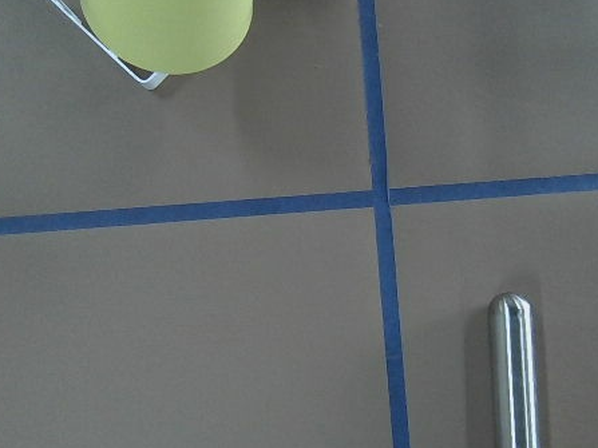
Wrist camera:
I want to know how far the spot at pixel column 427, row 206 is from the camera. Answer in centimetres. 35.7 cm
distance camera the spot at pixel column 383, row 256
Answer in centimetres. 35.5 cm
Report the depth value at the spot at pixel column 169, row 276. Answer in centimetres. 35.4 cm
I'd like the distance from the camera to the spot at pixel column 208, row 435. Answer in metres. 0.348 m
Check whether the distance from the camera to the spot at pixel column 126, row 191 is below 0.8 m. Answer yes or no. yes
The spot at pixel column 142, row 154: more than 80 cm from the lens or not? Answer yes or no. no
